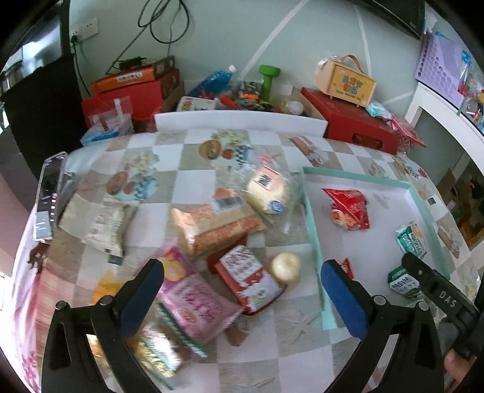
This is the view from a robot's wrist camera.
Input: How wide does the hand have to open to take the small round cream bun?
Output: 31 mm
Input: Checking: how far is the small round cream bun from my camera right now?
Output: 171 mm
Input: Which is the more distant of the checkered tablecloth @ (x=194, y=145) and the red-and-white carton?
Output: the checkered tablecloth
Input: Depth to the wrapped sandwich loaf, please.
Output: 194 mm
